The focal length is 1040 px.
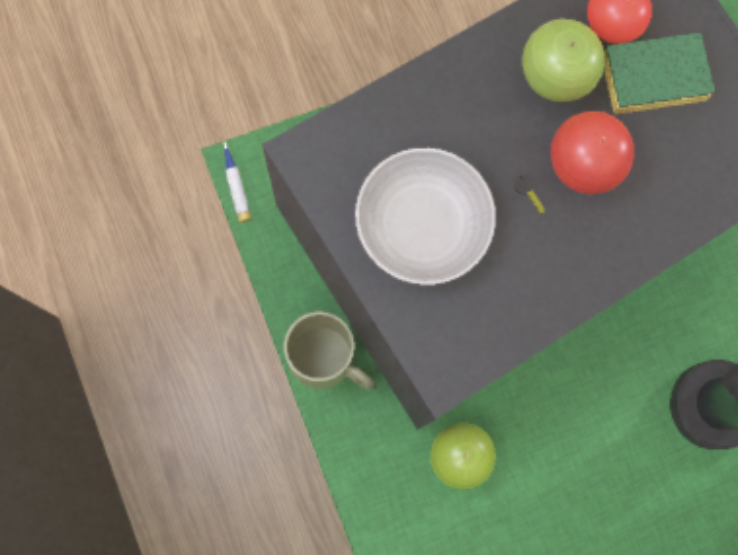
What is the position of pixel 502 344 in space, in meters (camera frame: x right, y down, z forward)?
(0.125, 0.063, 0.965)

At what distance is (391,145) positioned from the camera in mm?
998

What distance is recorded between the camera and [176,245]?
1838mm

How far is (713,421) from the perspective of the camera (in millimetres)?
1129

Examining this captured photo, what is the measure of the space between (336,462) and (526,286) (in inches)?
13.17

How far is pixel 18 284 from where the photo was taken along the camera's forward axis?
1.82 metres

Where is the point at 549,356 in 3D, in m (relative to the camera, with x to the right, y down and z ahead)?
(0.211, 0.092, 1.200)

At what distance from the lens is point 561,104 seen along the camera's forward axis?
1011 millimetres

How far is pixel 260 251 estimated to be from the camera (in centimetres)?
121.4

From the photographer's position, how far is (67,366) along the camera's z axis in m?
1.73

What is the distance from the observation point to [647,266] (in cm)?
98.3

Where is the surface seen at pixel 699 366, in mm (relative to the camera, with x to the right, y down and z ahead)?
(380, 102, 1169)

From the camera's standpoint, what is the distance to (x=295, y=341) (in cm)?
118.8
